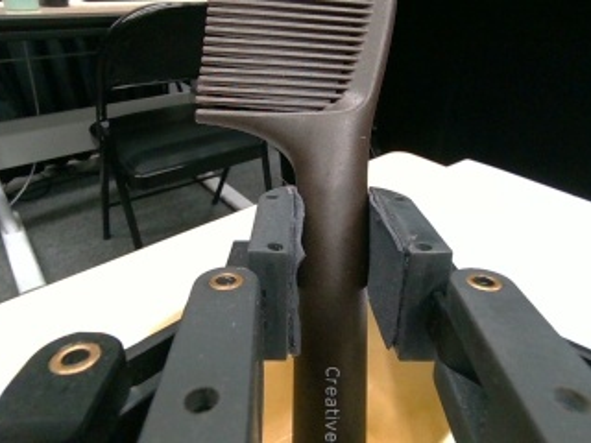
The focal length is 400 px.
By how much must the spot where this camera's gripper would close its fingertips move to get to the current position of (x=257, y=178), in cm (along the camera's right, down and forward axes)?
(-18.9, -21.2, 178.0)

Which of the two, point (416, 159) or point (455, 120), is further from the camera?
point (455, 120)

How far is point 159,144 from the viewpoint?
1073 mm

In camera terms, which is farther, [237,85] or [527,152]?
[527,152]

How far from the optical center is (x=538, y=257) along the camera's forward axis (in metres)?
0.328

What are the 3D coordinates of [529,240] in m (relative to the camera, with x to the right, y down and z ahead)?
(0.207, 0.017, 0.348)

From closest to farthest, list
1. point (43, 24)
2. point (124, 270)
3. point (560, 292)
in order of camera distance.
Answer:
point (560, 292), point (124, 270), point (43, 24)

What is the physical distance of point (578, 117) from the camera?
0.914 metres

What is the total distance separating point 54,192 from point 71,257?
1.671 feet

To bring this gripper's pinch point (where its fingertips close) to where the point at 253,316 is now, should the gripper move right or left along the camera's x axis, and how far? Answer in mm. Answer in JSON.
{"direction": "left", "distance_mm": 19}

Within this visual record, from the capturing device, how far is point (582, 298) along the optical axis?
0.944ft

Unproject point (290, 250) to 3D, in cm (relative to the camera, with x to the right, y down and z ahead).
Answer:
(-0.1, 0.6, 8.0)

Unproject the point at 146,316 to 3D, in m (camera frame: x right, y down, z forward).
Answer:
(-0.106, 0.068, 0.289)

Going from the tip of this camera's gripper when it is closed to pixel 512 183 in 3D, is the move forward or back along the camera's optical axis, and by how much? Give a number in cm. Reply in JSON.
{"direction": "forward", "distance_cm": 32.9}

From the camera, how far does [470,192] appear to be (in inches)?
16.50

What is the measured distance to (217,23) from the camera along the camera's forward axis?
0.339ft

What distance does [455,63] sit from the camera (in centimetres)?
116.3

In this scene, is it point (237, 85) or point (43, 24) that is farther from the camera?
point (43, 24)

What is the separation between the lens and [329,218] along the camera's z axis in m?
0.099

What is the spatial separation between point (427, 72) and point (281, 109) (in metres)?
1.308

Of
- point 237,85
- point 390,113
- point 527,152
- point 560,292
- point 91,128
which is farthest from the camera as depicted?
point 390,113

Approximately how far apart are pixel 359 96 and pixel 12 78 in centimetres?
181.5

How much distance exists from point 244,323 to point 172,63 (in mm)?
963

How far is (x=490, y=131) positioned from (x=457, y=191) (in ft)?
2.713

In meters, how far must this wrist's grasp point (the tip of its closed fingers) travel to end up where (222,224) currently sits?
0.296

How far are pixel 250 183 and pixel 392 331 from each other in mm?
1785

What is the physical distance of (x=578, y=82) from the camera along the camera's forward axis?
89.6 centimetres
